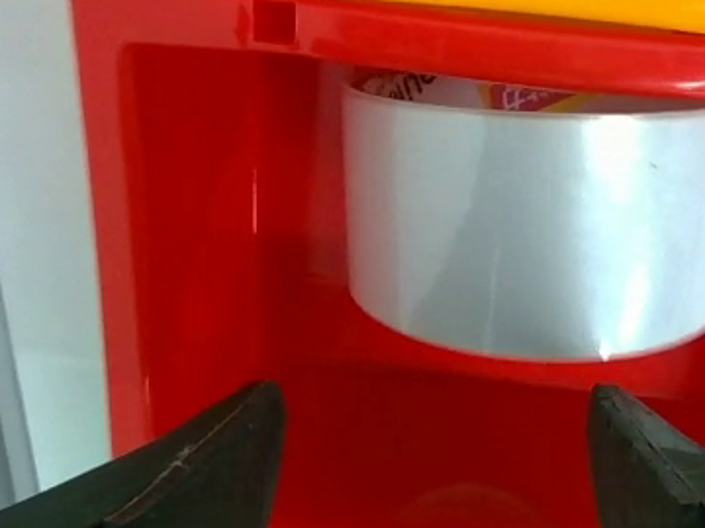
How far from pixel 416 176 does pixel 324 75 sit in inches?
2.79

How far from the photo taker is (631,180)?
0.139 meters

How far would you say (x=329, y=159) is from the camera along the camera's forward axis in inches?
8.59

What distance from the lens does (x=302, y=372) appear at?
0.779 ft

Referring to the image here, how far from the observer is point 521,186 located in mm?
141

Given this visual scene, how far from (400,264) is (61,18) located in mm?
127

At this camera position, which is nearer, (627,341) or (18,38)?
(627,341)

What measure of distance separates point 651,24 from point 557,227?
0.040 metres

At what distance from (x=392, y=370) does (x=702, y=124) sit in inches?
5.00

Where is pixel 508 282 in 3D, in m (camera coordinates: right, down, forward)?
(0.031, 0.004, 0.148)

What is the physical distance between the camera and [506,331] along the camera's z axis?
0.496 ft

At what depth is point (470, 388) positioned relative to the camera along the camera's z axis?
0.761 ft

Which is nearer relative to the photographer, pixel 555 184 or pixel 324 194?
pixel 555 184

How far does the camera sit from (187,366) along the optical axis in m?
0.179

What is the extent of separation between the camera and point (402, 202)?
154 millimetres

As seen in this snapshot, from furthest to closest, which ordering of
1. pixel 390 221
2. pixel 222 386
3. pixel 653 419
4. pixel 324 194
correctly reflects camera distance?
pixel 324 194 → pixel 222 386 → pixel 390 221 → pixel 653 419

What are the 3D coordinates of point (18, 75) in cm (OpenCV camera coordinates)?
(-9.2, -5.2, 23.0)

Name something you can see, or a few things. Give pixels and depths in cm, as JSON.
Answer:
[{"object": "red bin", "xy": [181, 225], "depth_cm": 16.6}]
